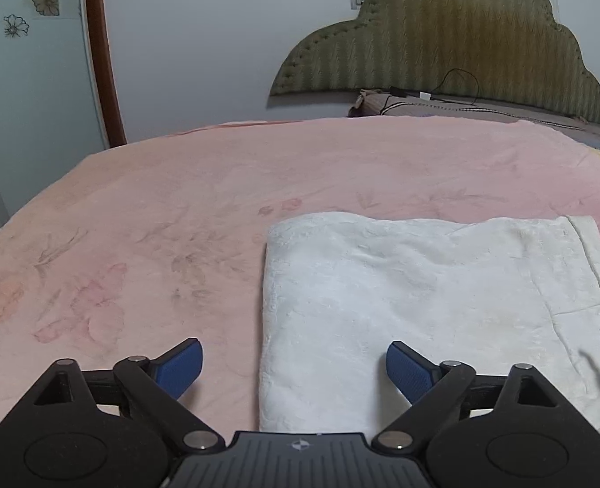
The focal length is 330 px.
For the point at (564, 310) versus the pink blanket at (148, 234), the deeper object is the pink blanket at (148, 234).
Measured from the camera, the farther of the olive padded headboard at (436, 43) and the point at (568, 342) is the olive padded headboard at (436, 43).
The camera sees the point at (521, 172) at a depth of 439 mm.
